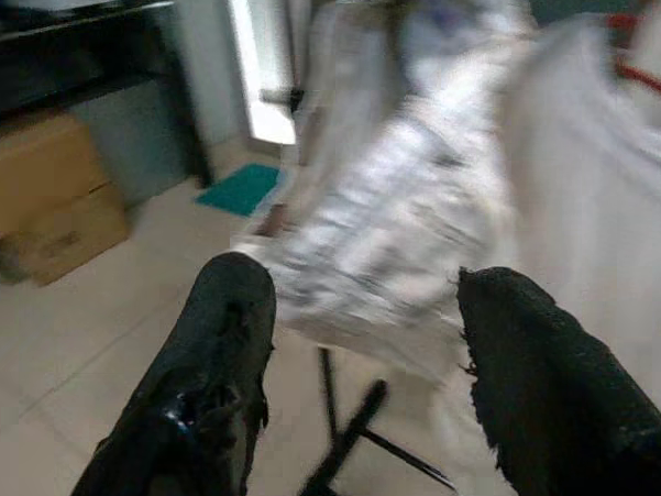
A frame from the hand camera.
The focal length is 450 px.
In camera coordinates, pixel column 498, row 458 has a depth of 8.1 centimeters.
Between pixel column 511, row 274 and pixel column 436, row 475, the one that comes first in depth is pixel column 511, row 274.
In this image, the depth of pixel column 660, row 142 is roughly 26.3 centimeters.
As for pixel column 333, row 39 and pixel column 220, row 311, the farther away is pixel column 333, row 39.
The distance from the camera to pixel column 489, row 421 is 8.4 centimeters.
